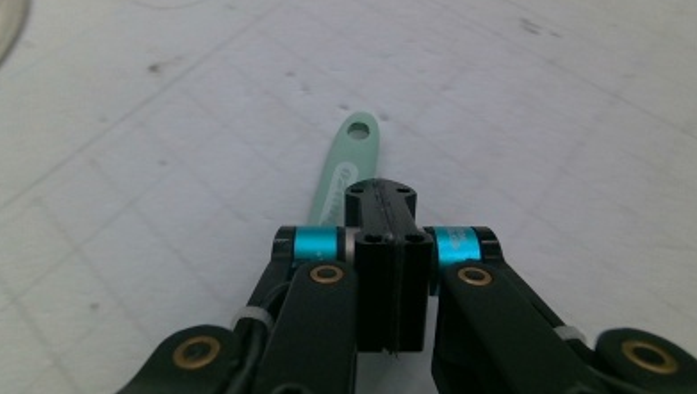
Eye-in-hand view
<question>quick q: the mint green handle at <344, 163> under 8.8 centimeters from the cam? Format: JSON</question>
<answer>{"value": false}</answer>
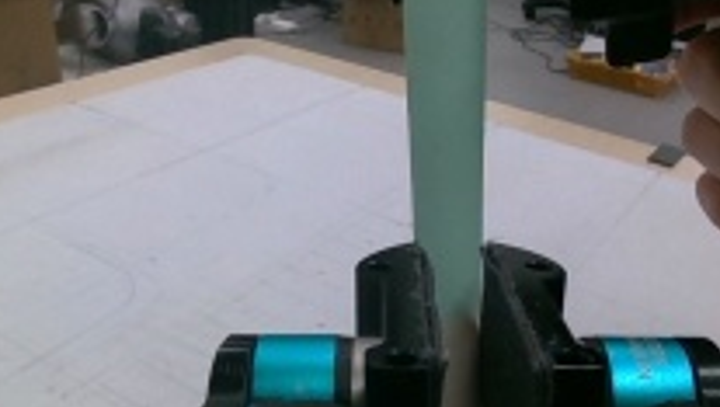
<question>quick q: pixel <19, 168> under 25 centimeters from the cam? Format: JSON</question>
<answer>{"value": false}</answer>
